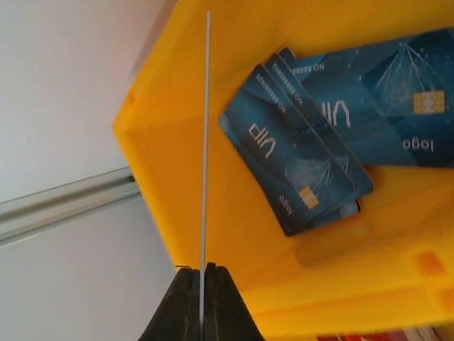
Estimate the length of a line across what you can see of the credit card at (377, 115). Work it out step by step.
Actual size ≈ 5.3 cm
Endpoints: (369, 44), (384, 164)
Apparent size = √((384 − 369)² + (164 − 44)²) = 121 px
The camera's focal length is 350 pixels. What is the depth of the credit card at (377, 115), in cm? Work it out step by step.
Distance from the camera = focal length × actual size ÷ apparent size = 350 × 5.3 ÷ 121 = 15.3 cm
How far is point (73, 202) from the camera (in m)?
0.35
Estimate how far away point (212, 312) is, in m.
0.07
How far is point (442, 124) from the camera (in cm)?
13.6
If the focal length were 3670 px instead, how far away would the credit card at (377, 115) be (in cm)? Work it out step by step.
Distance from the camera = focal length × actual size ÷ apparent size = 3670 × 5.3 ÷ 121 = 160.8 cm
